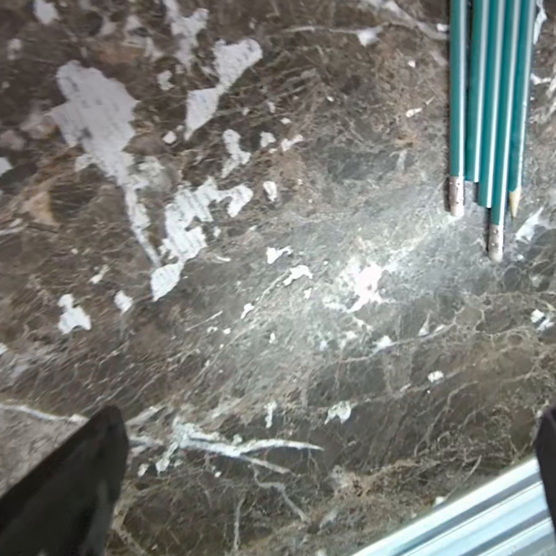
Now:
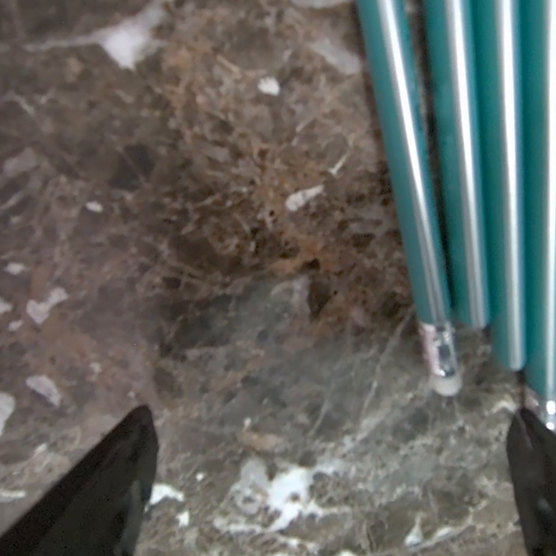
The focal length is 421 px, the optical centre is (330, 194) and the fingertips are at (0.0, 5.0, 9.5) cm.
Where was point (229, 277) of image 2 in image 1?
[374, 144]
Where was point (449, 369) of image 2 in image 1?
[461, 202]
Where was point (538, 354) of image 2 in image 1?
[497, 203]
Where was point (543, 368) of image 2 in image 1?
[498, 212]
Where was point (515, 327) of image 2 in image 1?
[489, 184]
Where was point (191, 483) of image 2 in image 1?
[319, 266]
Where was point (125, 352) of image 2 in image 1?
[316, 175]
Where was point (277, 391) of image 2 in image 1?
[378, 212]
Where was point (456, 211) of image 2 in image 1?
[472, 125]
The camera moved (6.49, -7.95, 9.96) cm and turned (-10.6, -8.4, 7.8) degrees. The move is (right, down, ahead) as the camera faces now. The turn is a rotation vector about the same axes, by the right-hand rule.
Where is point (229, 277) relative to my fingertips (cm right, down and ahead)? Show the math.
Same point in image 1: (374, 144)
Lens distortion: small
With the camera's turn undone = (374, 144) rotated by (10.6, 8.4, -7.8) degrees = (428, 50)
Shift in y = 50 - 277 = -227 px
Pixels from centre = 50 - 194 = -144 px
Depth = (focal length · move down - pixels from centre · move ahead) / shift = (421 · (-7.95) - (-144) · 9.96) / (-227) = (-3346.95 - (-1434.24)) / (-227) = -1912.71 / (-227) = 8.4 cm
Right of the camera = (x - centre x) · depth / focal length = (229 - 330) · 8.4 / 421 = -2.0 cm
Down from the camera = (y - centre y) · depth / focal length = (277 - 194) · 8.4 / 421 = 1.7 cm
From the fingertips = (right, down, depth) - fingertips = (-2.0, 1.7, 8.4) - (0.0, 5.0, 9.5) = (-2.0, -3.3, -1.1) cm
Between the fingers? no
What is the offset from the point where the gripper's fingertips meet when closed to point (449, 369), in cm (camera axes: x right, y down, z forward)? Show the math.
Same point in image 1: (461, 202)
Lens distortion: small
With the camera's turn undone = (461, 202) rotated by (10.6, 8.4, -7.8) degrees = (530, 98)
Shift in y = 98 - 369 = -271 px
Pixels from centre = 98 - 194 = -96 px
Depth = (focal length · move down - pixels from centre · move ahead) / shift = (421 · (-7.95) - (-96) · 9.96) / (-271) = (-3346.95 - (-956.16)) / (-271) = -2390.79 / (-271) = 8.8 cm
Right of the camera ≈ 2.5 cm
Down from the camera ≈ 3.4 cm
From the fingertips = (right, down, depth) - fingertips = (2.5, 3.4, 8.8) - (0.0, 5.0, 9.5) = (2.5, -1.6, -0.7) cm
Between the fingers? maybe
